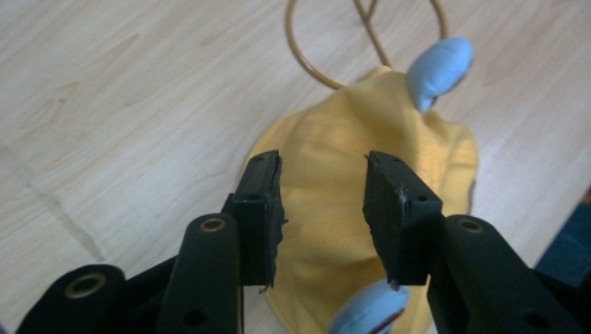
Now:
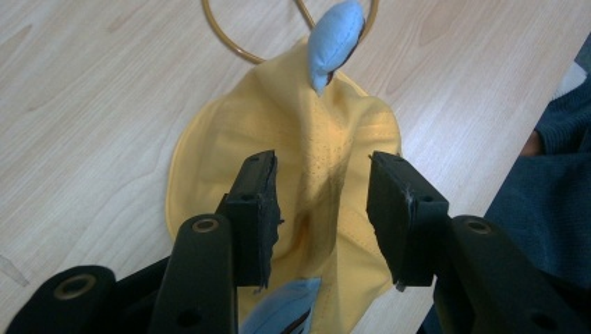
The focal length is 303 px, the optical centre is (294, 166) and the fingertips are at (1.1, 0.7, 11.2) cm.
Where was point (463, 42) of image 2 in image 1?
[526, 86]
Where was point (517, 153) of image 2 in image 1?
[577, 198]
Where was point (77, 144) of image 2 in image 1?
[162, 139]
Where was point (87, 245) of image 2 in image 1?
[158, 232]
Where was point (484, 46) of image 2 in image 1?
[547, 92]
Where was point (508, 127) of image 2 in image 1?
[568, 171]
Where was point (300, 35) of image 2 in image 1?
[372, 65]
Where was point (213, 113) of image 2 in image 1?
[293, 125]
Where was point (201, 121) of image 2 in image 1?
[278, 131]
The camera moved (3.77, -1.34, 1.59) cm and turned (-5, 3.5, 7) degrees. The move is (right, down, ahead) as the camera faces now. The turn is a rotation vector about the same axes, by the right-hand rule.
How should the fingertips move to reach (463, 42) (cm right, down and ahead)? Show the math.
Match in image 1: (526, 86)
Lens distortion: small
Corrected for the turn = (526, 86) rotated by (5, -3.5, -7) degrees = (492, 35)
Disparity in x = 492 − 463 = 29 px
Pixels from centre = 492 − 294 = 198 px
Depth = (focal length × move right − pixels from centre × move ahead) ÷ disparity = (303 × 3.77 − 198 × 1.59) ÷ 29 = (1142.31 − 314.82) ÷ 29 = 827.49 ÷ 29 = 28.5 cm
Right of the camera ≈ 16.2 cm
Down from the camera ≈ -11.8 cm
From the fingertips = (right, down, depth) − fingertips = (16.2, -11.8, 28.5) − (1.1, 0.7, 11.2) = (15.1, -12.5, 17.3) cm
Would the fingertips close on that exact spot? no
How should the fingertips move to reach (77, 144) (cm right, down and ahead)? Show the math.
Match in image 1: (162, 139)
Lens distortion: small
Corrected for the turn = (162, 139) rotated by (5, -3.5, -7) degrees = (134, 129)
Disparity in x = 134 − 77 = 57 px
Pixels from centre = 134 − 294 = -160 px
Depth = (focal length × move right − pixels from centre × move ahead) ÷ disparity = (303 × 3.77 − (-160) × 1.59) ÷ 57 = (1142.31 − (-254.4)) ÷ 57 = 1396.71 ÷ 57 = 24.5 cm
Right of the camera ≈ -17.8 cm
Down from the camera ≈ -1.8 cm
From the fingertips = (right, down, depth) − fingertips = (-17.8, -1.8, 24.5) − (1.1, 0.7, 11.2) = (-18.9, -2.5, 13.3) cm
Would the fingertips close on that exact spot? no
